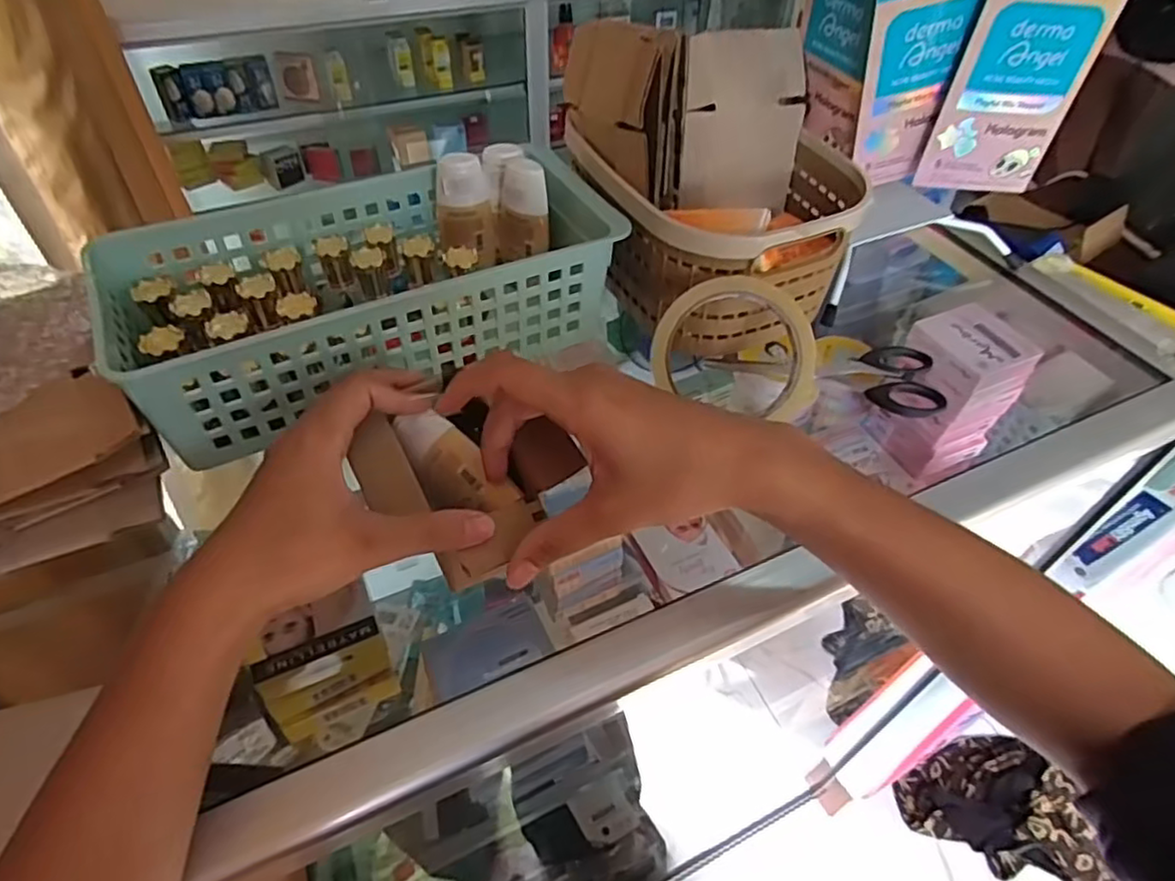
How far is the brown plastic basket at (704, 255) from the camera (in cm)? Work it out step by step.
Endpoints: (580, 174), (865, 176)
True size ≈ 19.4 cm
Size in pixels = √((865 - 580)² + (176 - 174)²) = 285 px
Focal length ≈ 670 px
Depth = focal length · true size / size in pixels = 670 · 19.4 / 285 = 45.6 cm
